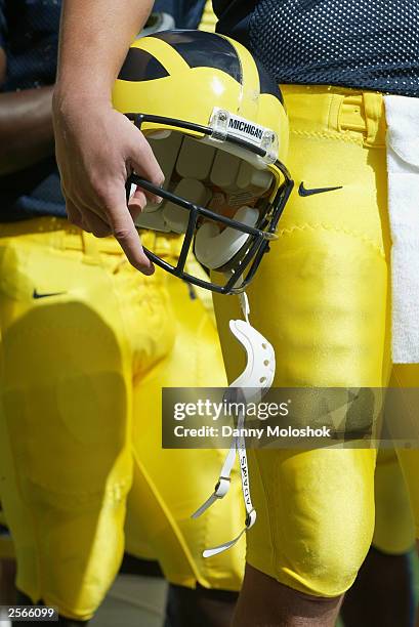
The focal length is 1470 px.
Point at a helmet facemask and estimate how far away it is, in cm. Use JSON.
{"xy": [214, 196], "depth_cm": 172.5}
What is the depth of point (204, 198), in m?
1.731
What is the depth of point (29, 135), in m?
2.073
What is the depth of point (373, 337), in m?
1.549
